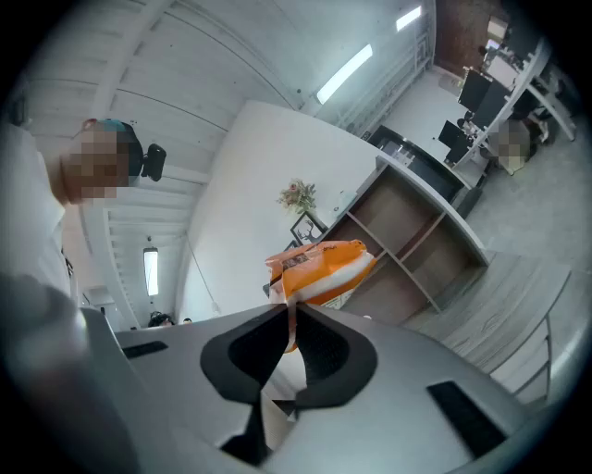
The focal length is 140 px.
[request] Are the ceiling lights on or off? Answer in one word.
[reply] On
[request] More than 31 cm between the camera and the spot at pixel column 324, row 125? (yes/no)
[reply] yes
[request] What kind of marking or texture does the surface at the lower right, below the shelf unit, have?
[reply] It has a greyish wood-grain pattern.
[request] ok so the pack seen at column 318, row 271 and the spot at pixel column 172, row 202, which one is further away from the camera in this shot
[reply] spot at pixel column 172, row 202
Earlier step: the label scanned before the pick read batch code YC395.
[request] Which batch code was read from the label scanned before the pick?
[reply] Batch code YC395
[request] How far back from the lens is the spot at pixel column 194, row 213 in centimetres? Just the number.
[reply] 173.6
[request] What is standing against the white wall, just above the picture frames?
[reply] A bunch of flowers
